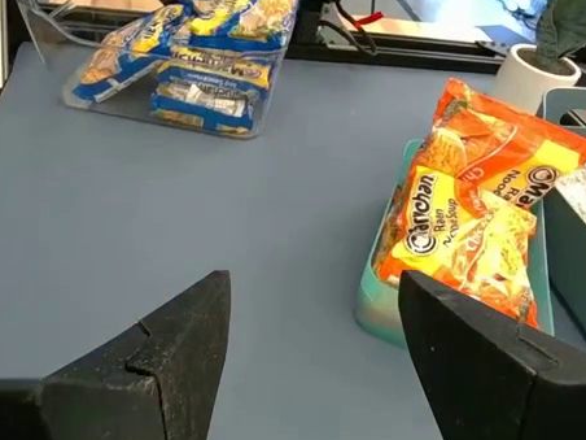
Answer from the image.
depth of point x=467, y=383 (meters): 0.08
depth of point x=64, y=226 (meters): 0.34
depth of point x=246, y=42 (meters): 0.42
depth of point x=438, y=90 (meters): 0.62
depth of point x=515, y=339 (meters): 0.07
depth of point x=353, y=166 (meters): 0.46
